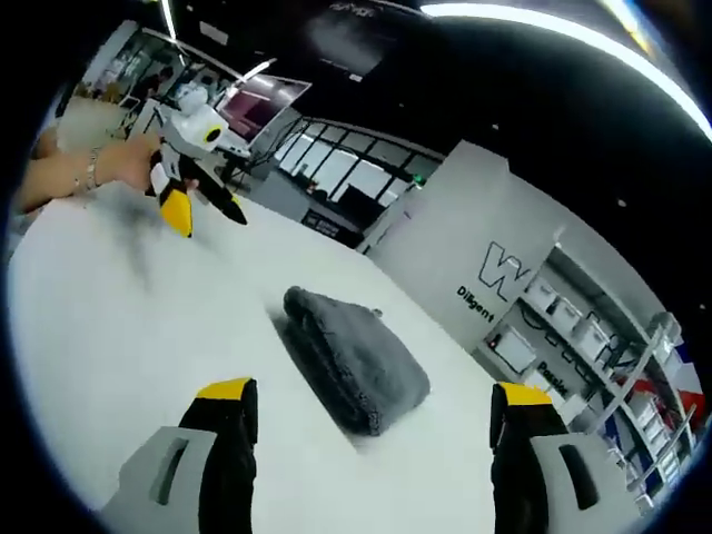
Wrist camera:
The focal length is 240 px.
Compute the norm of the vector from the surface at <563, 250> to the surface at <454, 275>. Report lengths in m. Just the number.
1.30
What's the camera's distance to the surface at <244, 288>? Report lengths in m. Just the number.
0.29
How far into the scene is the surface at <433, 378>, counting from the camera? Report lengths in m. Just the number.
0.45
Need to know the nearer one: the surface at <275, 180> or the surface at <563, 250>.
surface at <563, 250>
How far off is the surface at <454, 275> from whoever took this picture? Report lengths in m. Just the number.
2.58
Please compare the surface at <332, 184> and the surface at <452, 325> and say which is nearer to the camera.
surface at <452, 325>
